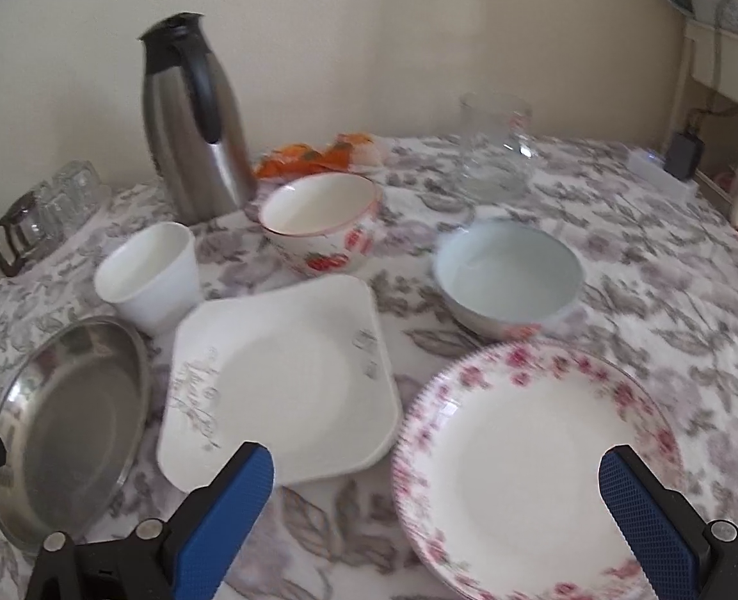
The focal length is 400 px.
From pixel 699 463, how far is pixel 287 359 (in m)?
0.320

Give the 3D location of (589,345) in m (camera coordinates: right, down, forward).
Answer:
(0.172, 0.034, 0.274)

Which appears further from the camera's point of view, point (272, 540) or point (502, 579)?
point (272, 540)

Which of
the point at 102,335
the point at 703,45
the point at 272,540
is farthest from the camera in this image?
the point at 703,45

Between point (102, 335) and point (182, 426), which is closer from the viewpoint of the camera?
point (182, 426)

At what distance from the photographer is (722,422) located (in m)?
0.199

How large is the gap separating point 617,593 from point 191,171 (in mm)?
550

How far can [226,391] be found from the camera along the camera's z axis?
0.933ft

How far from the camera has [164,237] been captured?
14.99 inches

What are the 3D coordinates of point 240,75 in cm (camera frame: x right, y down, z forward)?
(-22.7, -37.4, 55.8)

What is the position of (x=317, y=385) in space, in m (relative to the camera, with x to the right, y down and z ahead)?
(-0.038, 0.061, 0.278)

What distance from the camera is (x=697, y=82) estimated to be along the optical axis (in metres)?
0.448

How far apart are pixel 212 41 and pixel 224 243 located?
38.6 cm

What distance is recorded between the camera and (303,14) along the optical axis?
0.493 metres

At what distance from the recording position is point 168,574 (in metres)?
0.056

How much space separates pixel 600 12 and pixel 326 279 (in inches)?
24.85

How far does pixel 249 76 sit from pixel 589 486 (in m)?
0.698

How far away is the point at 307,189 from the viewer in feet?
1.303

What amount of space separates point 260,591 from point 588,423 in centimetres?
23.8

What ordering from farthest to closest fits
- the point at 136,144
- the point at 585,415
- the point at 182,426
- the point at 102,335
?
the point at 136,144 → the point at 102,335 → the point at 182,426 → the point at 585,415

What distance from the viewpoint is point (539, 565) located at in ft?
0.549

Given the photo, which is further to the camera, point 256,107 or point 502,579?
point 256,107

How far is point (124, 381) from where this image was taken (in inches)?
12.22
